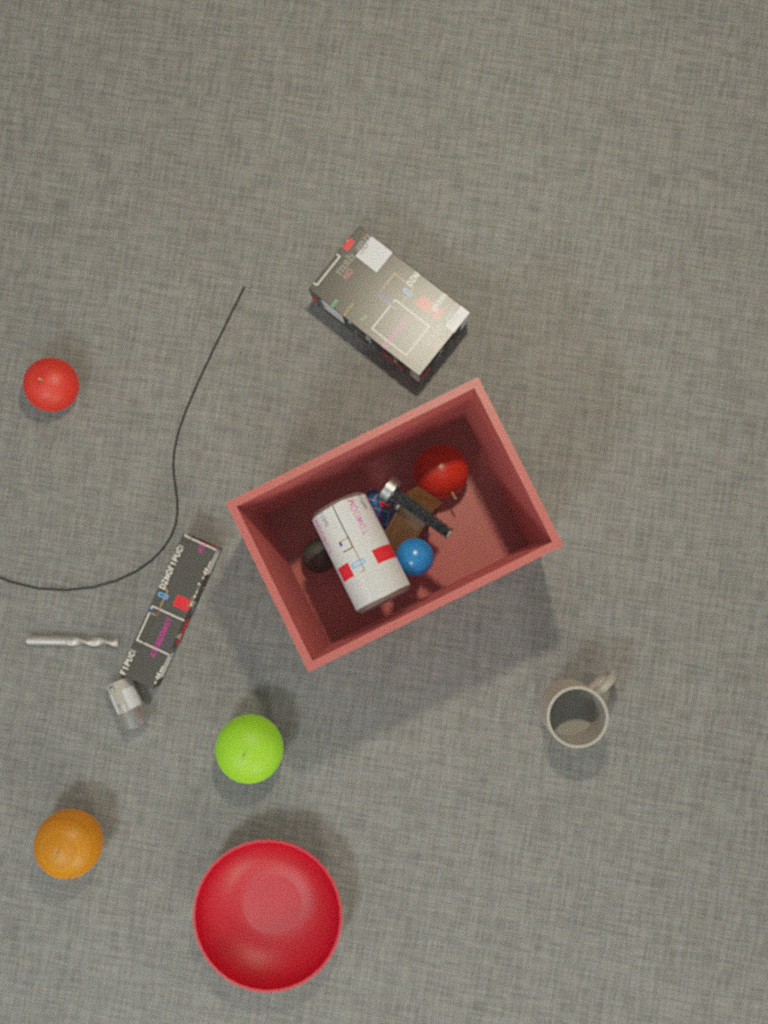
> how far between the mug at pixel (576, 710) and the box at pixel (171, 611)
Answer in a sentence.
The segment joining the mug at pixel (576, 710) and the box at pixel (171, 611) has a length of 0.52m.
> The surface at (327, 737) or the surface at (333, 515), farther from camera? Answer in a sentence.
Depth comparison of the surface at (327, 737) and the surface at (333, 515): the farther is the surface at (327, 737).
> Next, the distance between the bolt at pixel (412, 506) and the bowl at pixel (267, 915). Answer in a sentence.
A straight line from the bolt at pixel (412, 506) to the bowl at pixel (267, 915) would be 0.56m long.
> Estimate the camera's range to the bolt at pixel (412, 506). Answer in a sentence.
Along the camera's viewing axis, the bolt at pixel (412, 506) is 1.17m out.
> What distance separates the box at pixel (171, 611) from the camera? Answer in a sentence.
The distance between the lens and the box at pixel (171, 611) is 1.29m.
